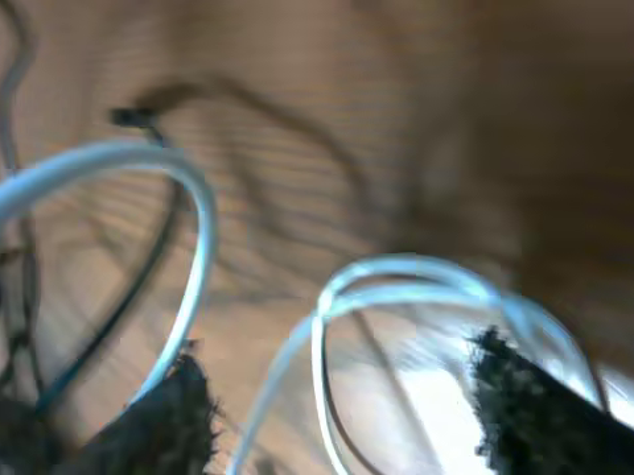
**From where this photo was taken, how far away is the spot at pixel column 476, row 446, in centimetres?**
About 8.1 centimetres from the camera.

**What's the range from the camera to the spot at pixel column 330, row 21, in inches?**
4.9 inches from the camera.

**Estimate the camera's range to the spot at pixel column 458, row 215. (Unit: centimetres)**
Somewhere near 11.0 centimetres.

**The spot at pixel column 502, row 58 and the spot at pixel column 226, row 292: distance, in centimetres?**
12.9 centimetres or so.

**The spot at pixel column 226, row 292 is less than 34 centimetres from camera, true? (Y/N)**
Y

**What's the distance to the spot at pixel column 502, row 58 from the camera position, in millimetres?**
98 millimetres from the camera.

